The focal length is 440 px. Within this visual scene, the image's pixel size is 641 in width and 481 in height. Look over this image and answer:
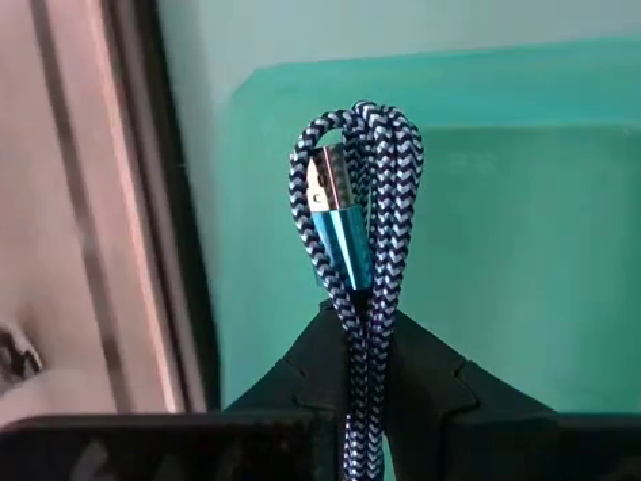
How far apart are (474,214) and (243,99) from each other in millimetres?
93

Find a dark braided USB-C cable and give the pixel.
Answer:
(353, 228)

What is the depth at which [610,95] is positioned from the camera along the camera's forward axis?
0.116m

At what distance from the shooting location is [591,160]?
0.120 m

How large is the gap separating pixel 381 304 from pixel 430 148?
0.231 ft

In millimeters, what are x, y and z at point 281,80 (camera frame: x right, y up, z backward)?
(-14, 57, -158)

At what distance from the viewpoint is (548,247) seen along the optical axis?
126 mm

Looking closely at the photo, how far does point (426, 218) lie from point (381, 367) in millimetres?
70

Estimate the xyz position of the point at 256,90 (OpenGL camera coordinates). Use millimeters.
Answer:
(-23, 55, -161)

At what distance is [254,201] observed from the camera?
6.47 inches

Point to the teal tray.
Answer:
(563, 270)

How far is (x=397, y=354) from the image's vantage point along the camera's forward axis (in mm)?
78

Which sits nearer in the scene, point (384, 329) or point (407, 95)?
point (384, 329)

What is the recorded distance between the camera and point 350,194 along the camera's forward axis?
0.287ft

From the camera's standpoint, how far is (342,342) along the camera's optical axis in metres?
0.081

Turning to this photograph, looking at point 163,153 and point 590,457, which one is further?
point 163,153

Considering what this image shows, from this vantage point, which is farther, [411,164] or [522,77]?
[522,77]

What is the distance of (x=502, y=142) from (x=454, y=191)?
0.064 feet

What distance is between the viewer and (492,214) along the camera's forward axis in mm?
132
